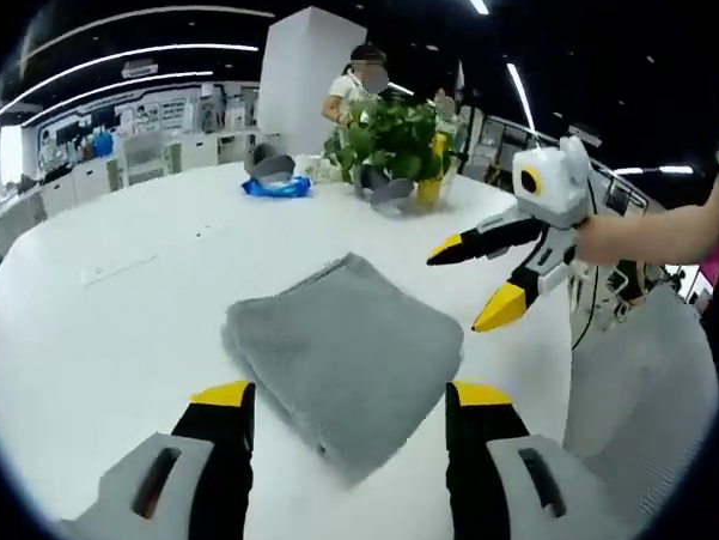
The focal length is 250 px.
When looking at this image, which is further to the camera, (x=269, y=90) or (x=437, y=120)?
(x=269, y=90)

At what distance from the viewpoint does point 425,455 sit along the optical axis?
157 millimetres

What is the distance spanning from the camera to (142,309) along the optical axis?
0.216 metres

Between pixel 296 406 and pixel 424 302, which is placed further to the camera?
pixel 424 302

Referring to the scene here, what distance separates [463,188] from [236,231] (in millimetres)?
1097

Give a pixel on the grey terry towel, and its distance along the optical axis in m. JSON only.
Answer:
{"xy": [345, 357], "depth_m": 0.216}

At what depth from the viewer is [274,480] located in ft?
0.404

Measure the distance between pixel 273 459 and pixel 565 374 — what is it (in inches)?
13.99

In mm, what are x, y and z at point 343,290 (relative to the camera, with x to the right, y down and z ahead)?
(-18, 23, 288)

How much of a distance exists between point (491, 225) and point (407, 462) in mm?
239

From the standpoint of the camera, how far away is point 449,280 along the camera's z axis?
0.384 metres

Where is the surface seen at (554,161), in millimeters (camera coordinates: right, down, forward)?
(173, -96, 159)

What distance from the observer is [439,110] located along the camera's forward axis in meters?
0.590

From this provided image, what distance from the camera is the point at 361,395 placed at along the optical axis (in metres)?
0.188

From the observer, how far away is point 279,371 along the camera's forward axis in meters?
0.191

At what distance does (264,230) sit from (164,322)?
0.821 feet

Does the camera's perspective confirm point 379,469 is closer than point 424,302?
Yes

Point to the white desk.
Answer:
(129,290)

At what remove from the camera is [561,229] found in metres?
0.179
